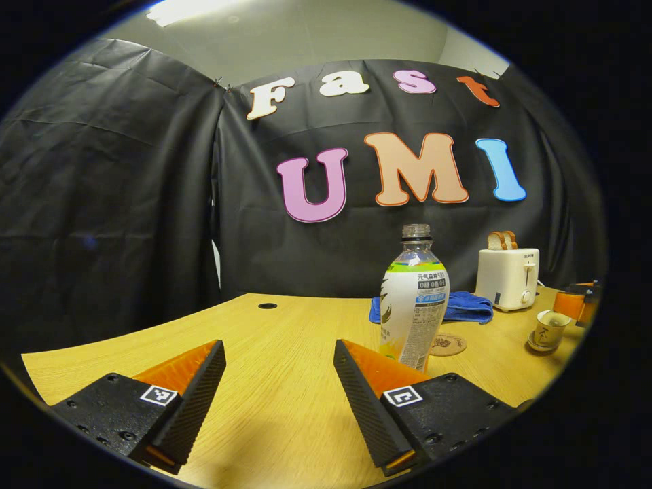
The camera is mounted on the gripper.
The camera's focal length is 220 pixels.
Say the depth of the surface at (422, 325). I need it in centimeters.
16.8 centimeters
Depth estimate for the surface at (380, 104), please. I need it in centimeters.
75.6 centimeters
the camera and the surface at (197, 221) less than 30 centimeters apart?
nope
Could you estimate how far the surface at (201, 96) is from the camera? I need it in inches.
29.3 inches
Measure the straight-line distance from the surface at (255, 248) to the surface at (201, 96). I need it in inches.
38.3 inches
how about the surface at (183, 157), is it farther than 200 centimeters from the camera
nope
